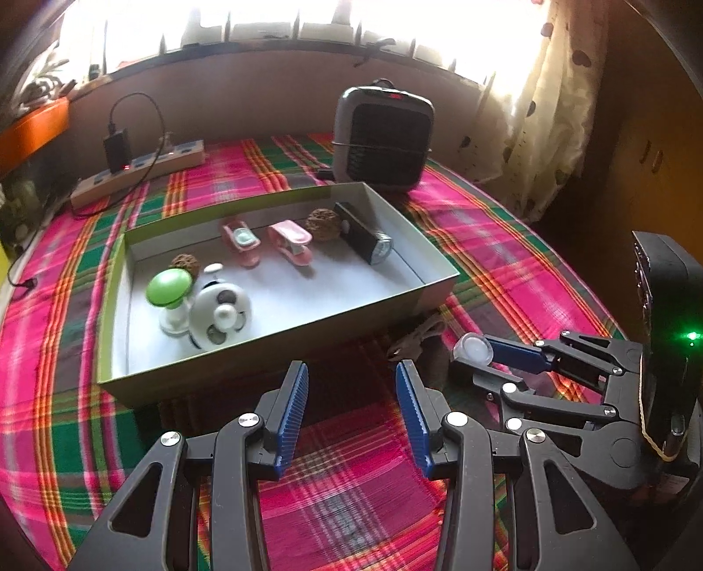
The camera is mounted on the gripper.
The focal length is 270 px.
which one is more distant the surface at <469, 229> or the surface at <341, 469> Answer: surface at <469, 229>
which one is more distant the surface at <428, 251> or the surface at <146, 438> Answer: surface at <428, 251>
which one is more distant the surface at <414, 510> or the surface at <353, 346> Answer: surface at <353, 346>
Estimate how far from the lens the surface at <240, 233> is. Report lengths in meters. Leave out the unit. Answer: 0.199
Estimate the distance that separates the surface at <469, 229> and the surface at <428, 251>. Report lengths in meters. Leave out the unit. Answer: 0.137
